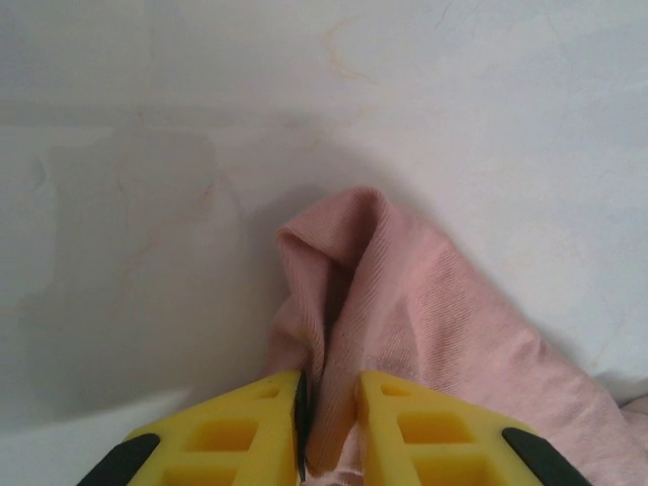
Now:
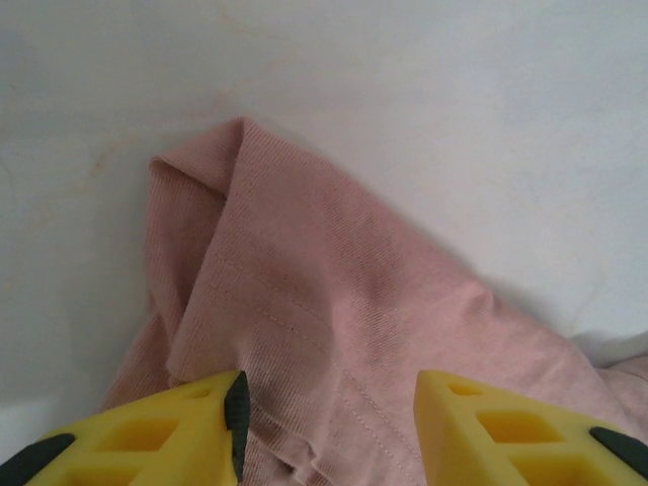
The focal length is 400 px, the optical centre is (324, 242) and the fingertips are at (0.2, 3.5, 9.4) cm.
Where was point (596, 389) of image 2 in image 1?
[623, 433]
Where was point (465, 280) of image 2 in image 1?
[519, 330]
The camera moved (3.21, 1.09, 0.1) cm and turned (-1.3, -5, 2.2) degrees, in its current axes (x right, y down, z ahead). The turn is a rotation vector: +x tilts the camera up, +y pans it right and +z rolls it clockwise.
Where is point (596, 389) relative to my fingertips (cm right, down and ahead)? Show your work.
Match in image 1: (623, 433)
Lens distortion: small
With the camera's turn undone = (623, 433) rotated by (1.3, 5, -2.2) degrees = (685, 423)
Shift in x = 685 − 596 = 89 px
Pixels from centre = 685 − 324 = 361 px
Depth = (focal length × move right − pixels from centre × move ahead) ÷ shift = (400 × 3.21 − 361 × 0.1) ÷ 89 = (1284 − 36.1) ÷ 89 = 1247.9 ÷ 89 = 14.0 cm
Right of the camera ≈ 9.7 cm
Down from the camera ≈ 5.2 cm
Offset = (right, down, depth) − fingertips = (9.7, 5.2, 14.0) − (0.2, 3.5, 9.4) = (9.5, 1.7, 4.6) cm
Is that point where the fingertips would close? no
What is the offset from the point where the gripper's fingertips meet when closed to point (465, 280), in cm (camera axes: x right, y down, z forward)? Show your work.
Match in image 1: (519, 330)
Lens distortion: small
With the camera's turn undone = (519, 330) rotated by (1.3, 5, -2.2) degrees = (566, 316)
Shift in x = 566 − 465 = 101 px
Pixels from centre = 566 − 324 = 242 px
Depth = (focal length × move right − pixels from centre × move ahead) ÷ shift = (400 × 3.21 − 242 × 0.1) ÷ 101 = (1284 − 24.2) ÷ 101 = 1259.8 ÷ 101 = 12.5 cm
Right of the camera = (x − centre x) × depth ÷ focal length = (465 − 324) × 12.5 ÷ 400 = 4.4 cm
Down from the camera = (y − centre y) × depth ÷ focal length = (280 − 242) × 12.5 ÷ 400 = 1.2 cm
Offset = (right, down, depth) − fingertips = (4.4, 1.2, 12.5) − (0.2, 3.5, 9.4) = (4.2, -2.3, 3.1) cm
Is that point where the fingertips would close? no
